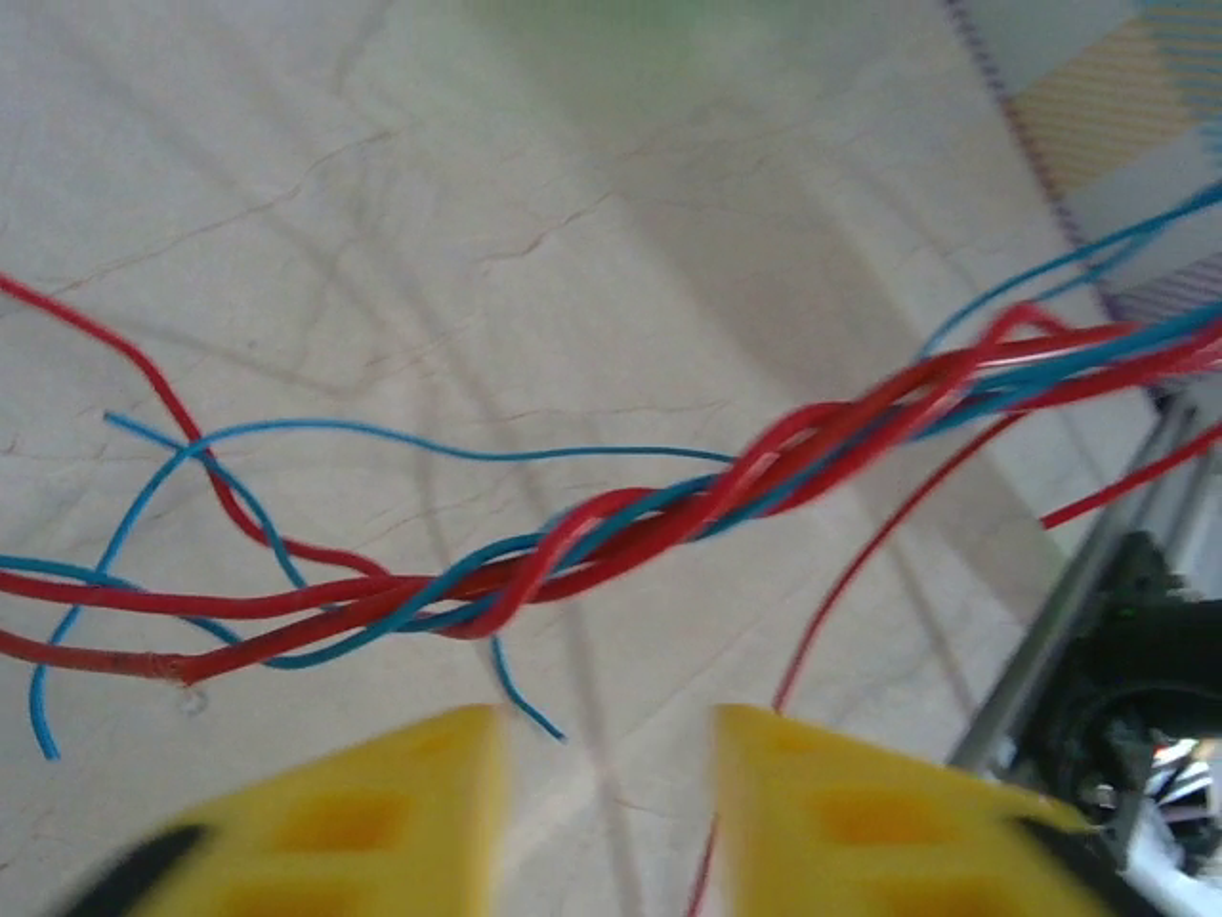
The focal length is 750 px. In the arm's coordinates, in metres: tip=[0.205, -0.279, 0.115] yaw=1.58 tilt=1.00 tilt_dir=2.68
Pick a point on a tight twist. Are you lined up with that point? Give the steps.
Tight twist: pixel (707, 505)
Where the gripper would land if lowered straight down: (353, 759)
Gap right in the image ≈ -0.001 m
Gap up in the image ≈ 0.025 m
Image right, in the arm's axes = (cos(yaw), sin(yaw)) = (cos(1.58), sin(1.58)) = (-0.009, 1.000)
Image up, in the arm's axes = (-sin(yaw), cos(yaw)) = (-1.000, -0.009)
Move = gap right * image right + gap up * image up = -0.001 * (-0.009, 1.000) + 0.025 * (-1.000, -0.009) = (-0.025, -0.001) m
New position = tip + move = (0.205, -0.279) + (-0.025, -0.001) = (0.180, -0.280) m
Length of the move = sqrt((-0.025)^2 + (-0.001)^2) = 0.025 m
Lined up (within 0.02 m)? 0.025 >= 0.02, so no
